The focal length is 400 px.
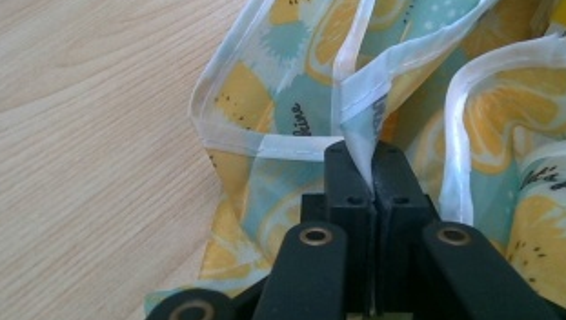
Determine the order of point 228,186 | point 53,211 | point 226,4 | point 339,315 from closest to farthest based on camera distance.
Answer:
1. point 339,315
2. point 228,186
3. point 53,211
4. point 226,4

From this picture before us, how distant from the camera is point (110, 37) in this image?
17.1cm

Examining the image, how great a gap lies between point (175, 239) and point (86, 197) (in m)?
0.036

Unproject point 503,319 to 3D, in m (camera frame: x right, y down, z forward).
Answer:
(0.029, 0.021, 0.050)

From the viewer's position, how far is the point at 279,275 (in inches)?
2.46

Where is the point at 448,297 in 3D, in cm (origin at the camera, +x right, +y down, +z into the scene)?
(2.6, 2.1, 5.9)

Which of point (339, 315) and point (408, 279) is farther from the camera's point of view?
point (408, 279)

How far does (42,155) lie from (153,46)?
0.190ft

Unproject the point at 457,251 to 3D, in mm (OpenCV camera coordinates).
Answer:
(30, 16, 65)

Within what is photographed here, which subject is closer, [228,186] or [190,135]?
[228,186]

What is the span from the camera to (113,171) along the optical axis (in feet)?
0.461

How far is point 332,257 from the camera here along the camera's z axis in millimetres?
66

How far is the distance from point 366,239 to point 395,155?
0.026m

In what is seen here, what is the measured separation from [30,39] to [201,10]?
0.075 metres

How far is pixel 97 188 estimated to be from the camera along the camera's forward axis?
5.45 inches

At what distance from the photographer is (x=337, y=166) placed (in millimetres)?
92

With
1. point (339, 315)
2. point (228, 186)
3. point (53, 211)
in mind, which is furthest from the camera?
point (53, 211)

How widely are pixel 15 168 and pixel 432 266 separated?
14.6 cm

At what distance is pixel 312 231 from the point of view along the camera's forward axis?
7.4 centimetres

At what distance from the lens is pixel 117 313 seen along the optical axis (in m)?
0.118

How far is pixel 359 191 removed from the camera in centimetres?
8.3

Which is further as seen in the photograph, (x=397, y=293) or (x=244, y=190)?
(x=244, y=190)

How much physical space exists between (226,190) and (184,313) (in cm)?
5.5
